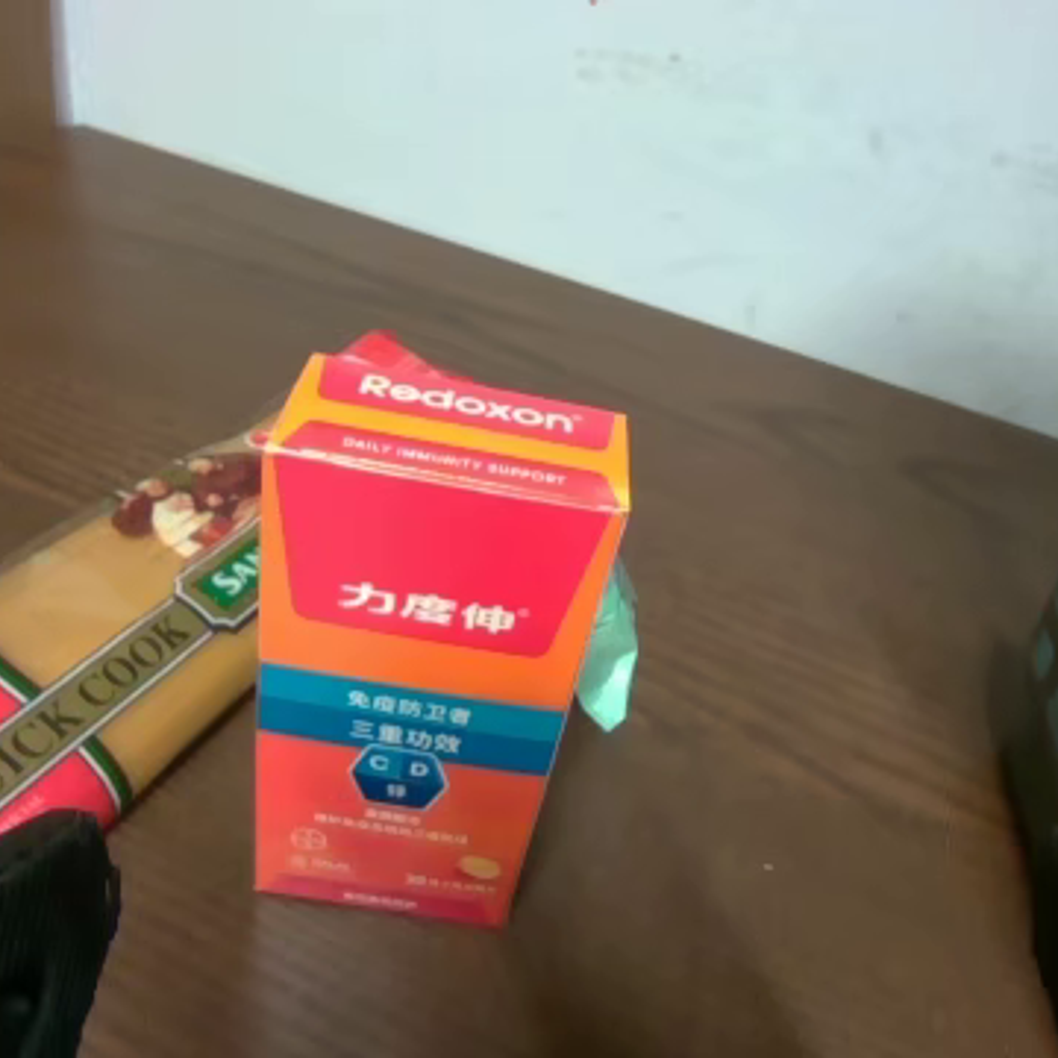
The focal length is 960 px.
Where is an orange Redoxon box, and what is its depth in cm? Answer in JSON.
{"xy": [445, 498], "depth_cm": 17.7}
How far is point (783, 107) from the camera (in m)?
0.543
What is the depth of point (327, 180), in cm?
64.8
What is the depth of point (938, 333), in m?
0.583
